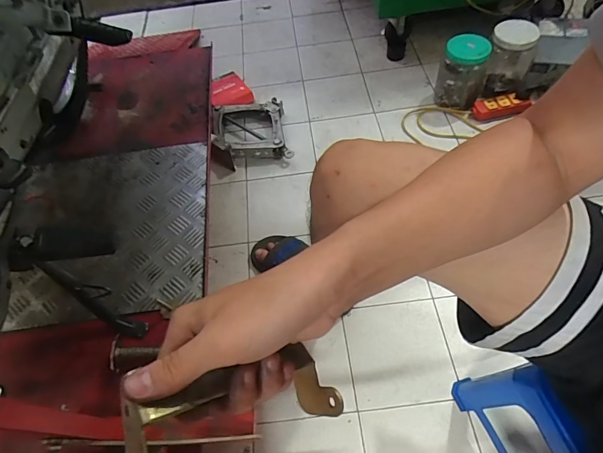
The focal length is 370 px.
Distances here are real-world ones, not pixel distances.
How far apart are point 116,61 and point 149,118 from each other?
0.870 ft

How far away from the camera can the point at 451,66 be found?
1.013 meters

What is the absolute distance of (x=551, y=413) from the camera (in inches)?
18.59

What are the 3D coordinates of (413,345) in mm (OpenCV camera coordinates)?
(226, 240, 752)

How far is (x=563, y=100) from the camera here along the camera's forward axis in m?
0.271

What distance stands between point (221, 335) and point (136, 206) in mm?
652

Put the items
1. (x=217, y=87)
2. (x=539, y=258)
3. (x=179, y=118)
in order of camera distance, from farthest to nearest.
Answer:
(x=217, y=87)
(x=179, y=118)
(x=539, y=258)

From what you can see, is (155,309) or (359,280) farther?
(155,309)

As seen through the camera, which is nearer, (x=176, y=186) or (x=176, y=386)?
(x=176, y=386)

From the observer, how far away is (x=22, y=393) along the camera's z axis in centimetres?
57.2

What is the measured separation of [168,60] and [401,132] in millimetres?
670

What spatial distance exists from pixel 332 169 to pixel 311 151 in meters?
0.707

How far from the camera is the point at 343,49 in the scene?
1.340 meters

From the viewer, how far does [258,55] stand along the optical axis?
4.351 ft

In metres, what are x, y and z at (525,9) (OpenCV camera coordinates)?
(0.709, -0.684, 1.183)

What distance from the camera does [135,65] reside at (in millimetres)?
1013

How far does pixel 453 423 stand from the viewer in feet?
2.236

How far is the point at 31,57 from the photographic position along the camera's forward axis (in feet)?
1.898

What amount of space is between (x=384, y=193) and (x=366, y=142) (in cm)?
6.0

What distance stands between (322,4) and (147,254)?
123.2cm

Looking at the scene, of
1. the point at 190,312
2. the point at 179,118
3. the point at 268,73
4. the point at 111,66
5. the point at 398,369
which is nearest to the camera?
the point at 190,312

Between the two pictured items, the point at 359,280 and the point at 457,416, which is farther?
the point at 457,416

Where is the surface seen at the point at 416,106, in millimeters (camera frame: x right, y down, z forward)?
(343, -357, 1113)
